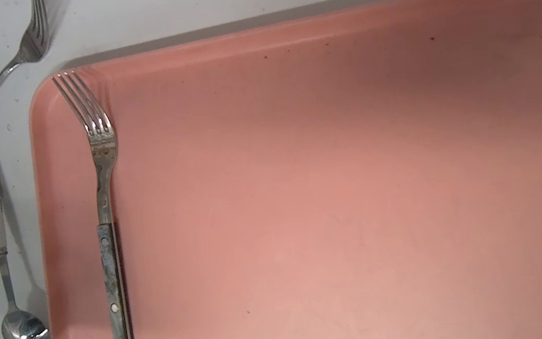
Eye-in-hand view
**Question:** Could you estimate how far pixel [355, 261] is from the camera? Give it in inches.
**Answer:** 8.2 inches

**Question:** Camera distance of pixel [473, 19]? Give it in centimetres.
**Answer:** 18.3 centimetres

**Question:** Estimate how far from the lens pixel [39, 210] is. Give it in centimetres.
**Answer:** 27.0 centimetres

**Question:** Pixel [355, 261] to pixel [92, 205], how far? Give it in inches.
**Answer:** 7.9 inches

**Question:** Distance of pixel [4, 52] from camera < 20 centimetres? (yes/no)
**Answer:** No

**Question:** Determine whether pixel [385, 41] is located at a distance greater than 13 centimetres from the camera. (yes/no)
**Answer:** Yes

